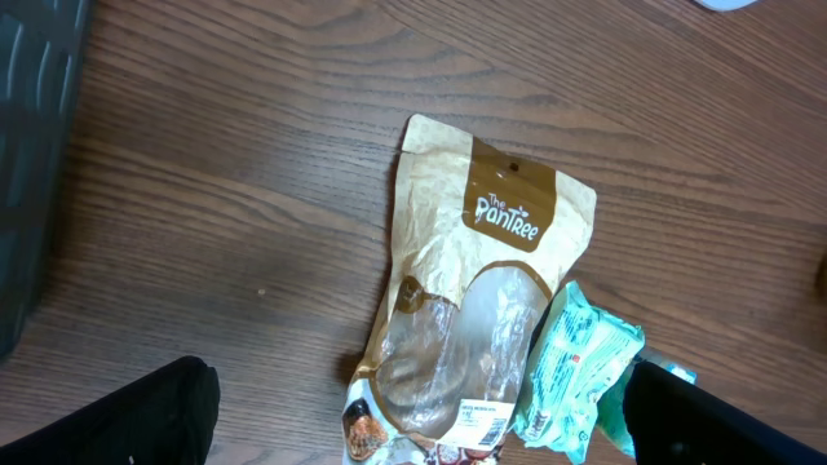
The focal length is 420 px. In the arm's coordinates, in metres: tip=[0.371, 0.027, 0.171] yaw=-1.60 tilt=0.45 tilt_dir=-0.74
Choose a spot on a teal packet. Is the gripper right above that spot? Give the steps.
Teal packet: pixel (587, 346)
Going straight down, the gripper lands at: (327, 253)
Offset right in the image ~ 0.177 m
Offset up in the image ~ -0.070 m
Image right, in the arm's axes = (cos(yaw), sin(yaw)) = (cos(-1.60), sin(-1.60)) = (-0.029, -1.000)
Image up, in the arm's axes = (-sin(yaw), cos(yaw)) = (1.000, -0.029)
Move = offset right * image right + offset up * image up = 0.177 * (-0.029, -1.000) + (-0.070) * (1.000, -0.029) = (-0.075, -0.175) m
Goal = tip + move = (0.371, 0.027) + (-0.075, -0.175) = (0.296, -0.148) m
Distance to move = sqrt((-0.075)**2 + (-0.175)**2) = 0.190 m
Lined up (within 0.02 m)? 0.190 >= 0.02, so no
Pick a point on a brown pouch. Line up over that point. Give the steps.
Brown pouch: pixel (492, 212)
Going straight down, the gripper lands at: (327, 253)
Offset right in the image ~ 0.099 m
Offset up in the image ~ 0.027 m
Image right, in the arm's axes = (cos(yaw), sin(yaw)) = (cos(-1.60), sin(-1.60)) = (-0.029, -1.000)
Image up, in the arm's axes = (-sin(yaw), cos(yaw)) = (1.000, -0.029)
Move = offset right * image right + offset up * image up = 0.099 * (-0.029, -1.000) + 0.027 * (1.000, -0.029) = (0.024, -0.100) m
Goal = tip + move = (0.371, 0.027) + (0.024, -0.100) = (0.395, -0.073) m
Distance to move = sqrt(0.024**2 + (-0.100)**2) = 0.103 m
Lined up already (within 0.02 m)? 0.103 >= 0.02, so no
